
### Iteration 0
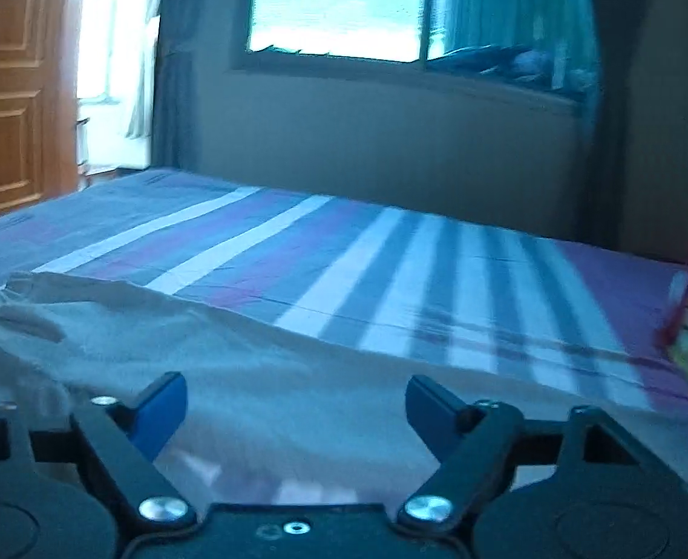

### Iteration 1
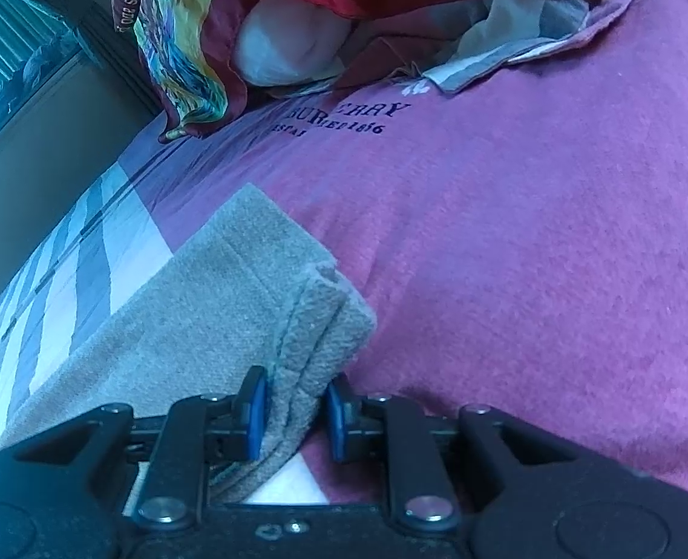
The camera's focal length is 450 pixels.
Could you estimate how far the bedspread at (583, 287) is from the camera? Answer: The camera sees the bedspread at (583, 287) at a depth of 11.4 centimetres.
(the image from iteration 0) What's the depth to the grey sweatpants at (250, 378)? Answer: The range from the camera to the grey sweatpants at (250, 378) is 40.9 centimetres.
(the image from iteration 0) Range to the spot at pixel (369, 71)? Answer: The spot at pixel (369, 71) lies at roughly 184.2 centimetres from the camera.
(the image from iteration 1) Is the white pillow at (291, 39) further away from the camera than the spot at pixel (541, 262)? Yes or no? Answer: Yes.
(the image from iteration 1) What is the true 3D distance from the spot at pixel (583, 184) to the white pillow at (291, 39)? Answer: The spot at pixel (583, 184) and the white pillow at (291, 39) sit about 27.7 centimetres from each other.
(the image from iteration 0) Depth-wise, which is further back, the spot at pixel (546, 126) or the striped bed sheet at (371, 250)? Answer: Between the spot at pixel (546, 126) and the striped bed sheet at (371, 250), the object deeper in the scene is the spot at pixel (546, 126).
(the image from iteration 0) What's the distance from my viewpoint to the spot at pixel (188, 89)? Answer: Seen from the camera, the spot at pixel (188, 89) lies at a depth of 188.4 centimetres.
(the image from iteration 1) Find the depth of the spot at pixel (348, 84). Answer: From where the picture was taken, the spot at pixel (348, 84) is about 34.5 centimetres away.
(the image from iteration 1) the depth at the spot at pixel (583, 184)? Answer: From the lens, the spot at pixel (583, 184) is about 13.8 centimetres away.
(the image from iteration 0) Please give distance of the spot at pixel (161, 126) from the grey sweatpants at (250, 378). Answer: Taking depth into account, the spot at pixel (161, 126) and the grey sweatpants at (250, 378) are 188.3 centimetres apart.
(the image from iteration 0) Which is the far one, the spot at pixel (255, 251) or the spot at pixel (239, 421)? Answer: Out of the spot at pixel (255, 251) and the spot at pixel (239, 421), the one further from the camera is the spot at pixel (255, 251).
